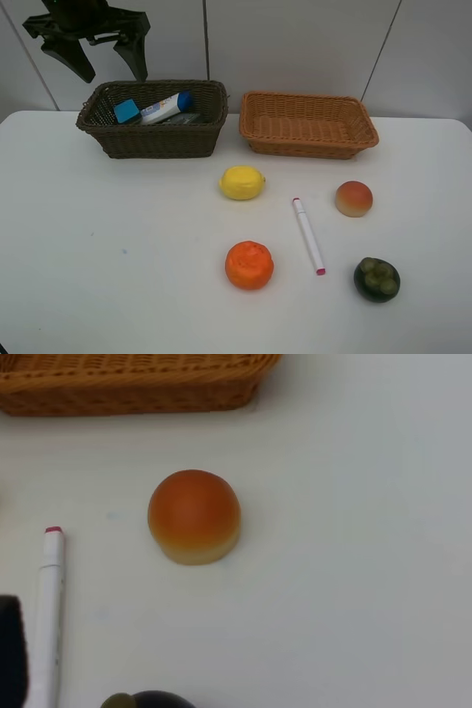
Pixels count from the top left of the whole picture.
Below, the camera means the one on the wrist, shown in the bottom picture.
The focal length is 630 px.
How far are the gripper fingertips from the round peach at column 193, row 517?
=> About 290 millimeters straight-line.
